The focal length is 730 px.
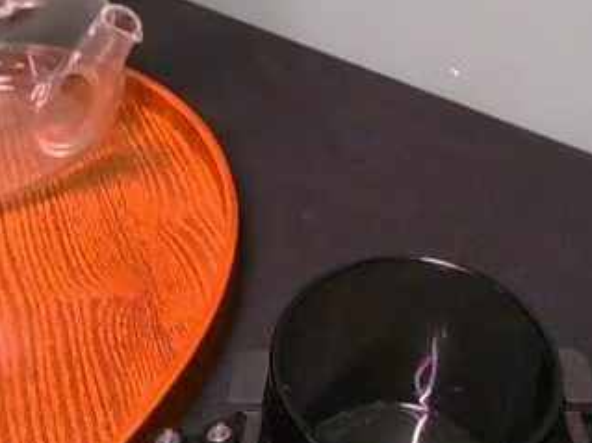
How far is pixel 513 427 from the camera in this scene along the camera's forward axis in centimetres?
18.3

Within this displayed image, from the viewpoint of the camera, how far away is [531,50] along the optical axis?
0.36 meters

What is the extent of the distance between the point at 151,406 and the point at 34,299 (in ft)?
0.24

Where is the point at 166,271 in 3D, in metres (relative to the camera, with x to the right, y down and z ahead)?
(-0.047, 0.018, 0.281)

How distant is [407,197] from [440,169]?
31mm

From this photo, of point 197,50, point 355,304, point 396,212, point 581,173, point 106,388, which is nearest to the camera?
point 355,304

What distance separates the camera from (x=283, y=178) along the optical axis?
0.34 metres

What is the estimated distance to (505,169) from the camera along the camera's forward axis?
1.141 ft

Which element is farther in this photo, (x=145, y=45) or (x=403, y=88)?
(x=145, y=45)

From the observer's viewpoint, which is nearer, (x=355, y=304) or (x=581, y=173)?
(x=355, y=304)

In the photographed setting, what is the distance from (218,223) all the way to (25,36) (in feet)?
0.33

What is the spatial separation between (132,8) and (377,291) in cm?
37.4

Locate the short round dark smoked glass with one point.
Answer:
(412, 353)

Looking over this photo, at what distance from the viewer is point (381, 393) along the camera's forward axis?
0.20 m

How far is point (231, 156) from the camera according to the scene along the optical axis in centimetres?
35.2

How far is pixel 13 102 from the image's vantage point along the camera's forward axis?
0.919 ft

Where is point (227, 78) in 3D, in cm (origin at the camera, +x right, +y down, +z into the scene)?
(-3.9, -8.2, 42.0)

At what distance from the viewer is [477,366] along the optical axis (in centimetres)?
19.0
